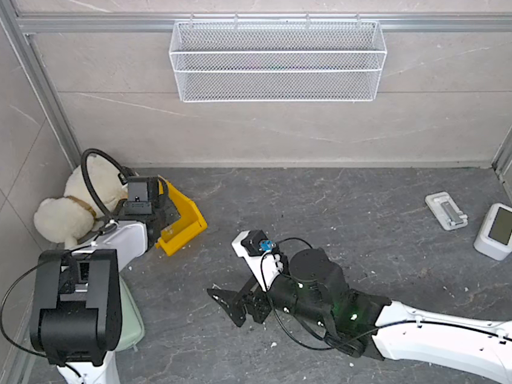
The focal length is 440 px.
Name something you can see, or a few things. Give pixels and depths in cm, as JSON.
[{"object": "white wire mesh basket", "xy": [216, 66], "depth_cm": 90.5}]
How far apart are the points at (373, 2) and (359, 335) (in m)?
0.689
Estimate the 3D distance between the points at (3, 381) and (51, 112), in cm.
62.0
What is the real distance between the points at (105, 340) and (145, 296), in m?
0.462
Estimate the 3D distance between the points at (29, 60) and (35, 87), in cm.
7.3
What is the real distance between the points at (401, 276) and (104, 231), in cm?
66.0
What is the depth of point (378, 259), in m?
1.045
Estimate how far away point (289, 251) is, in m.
1.059
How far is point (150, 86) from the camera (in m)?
1.076
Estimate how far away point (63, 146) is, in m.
1.171
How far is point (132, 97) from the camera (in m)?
1.096
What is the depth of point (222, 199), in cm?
116.4
